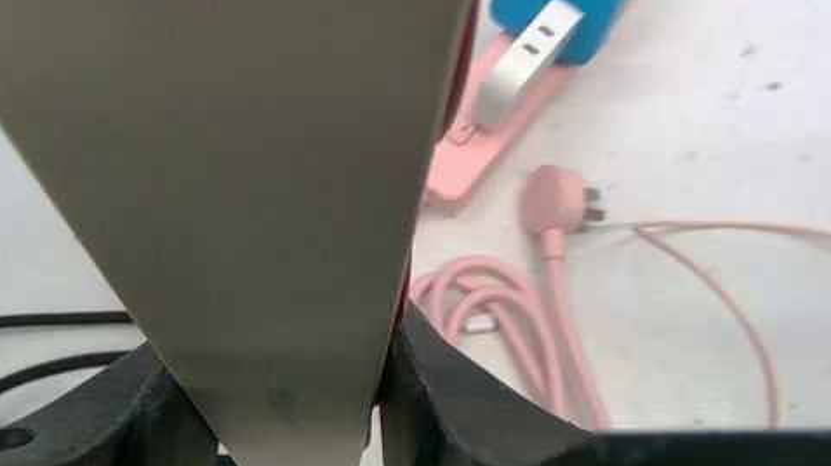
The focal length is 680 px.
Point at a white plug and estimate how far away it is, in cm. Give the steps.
Pixel: (538, 44)
Opposite edges: (476, 124), (570, 4)
Size in pixels = sqrt((570 - 476)**2 + (124 - 4)**2) = 152 px
Actual size ~ 7.4 cm
Distance = focal length * actual size / size in pixels = 680 * 7.4 / 152 = 33.1 cm
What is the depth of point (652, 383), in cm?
32.5
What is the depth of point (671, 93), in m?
0.40
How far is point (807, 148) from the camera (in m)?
0.37
